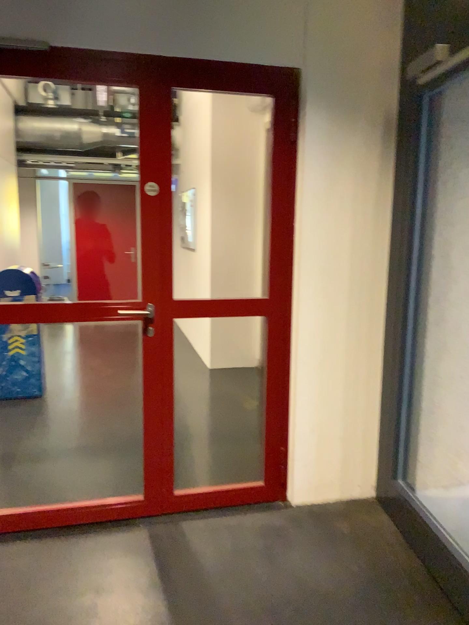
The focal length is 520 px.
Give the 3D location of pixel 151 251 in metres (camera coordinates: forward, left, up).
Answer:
(2.41, 0.39, 0.27)

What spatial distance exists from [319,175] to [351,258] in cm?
44

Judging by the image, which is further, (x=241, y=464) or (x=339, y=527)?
(x=241, y=464)

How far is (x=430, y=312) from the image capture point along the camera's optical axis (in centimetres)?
271

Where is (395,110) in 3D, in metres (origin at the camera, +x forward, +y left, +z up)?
(2.47, -0.76, 0.96)

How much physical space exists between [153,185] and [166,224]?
7.2 inches

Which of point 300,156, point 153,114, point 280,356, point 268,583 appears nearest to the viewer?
point 268,583

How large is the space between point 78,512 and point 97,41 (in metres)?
2.13

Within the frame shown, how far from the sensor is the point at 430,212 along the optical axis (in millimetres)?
2611

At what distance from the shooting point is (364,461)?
2.82 meters

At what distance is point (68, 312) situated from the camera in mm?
2359

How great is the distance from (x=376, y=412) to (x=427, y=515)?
2.04 ft

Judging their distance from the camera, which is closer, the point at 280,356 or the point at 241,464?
the point at 280,356

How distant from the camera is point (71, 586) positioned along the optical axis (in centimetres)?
209

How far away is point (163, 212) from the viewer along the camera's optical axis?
7.80 ft

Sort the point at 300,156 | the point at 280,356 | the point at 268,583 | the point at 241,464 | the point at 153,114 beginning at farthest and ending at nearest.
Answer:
the point at 241,464
the point at 280,356
the point at 300,156
the point at 153,114
the point at 268,583

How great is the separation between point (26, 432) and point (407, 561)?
8.58 ft

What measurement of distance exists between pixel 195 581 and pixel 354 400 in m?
1.18

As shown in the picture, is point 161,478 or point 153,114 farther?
point 161,478

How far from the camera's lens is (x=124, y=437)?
3.55 meters

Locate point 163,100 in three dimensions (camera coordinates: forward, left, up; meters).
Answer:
(2.33, 0.32, 0.94)

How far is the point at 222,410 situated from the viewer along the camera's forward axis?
12.6 ft

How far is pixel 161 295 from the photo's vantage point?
2.46 metres
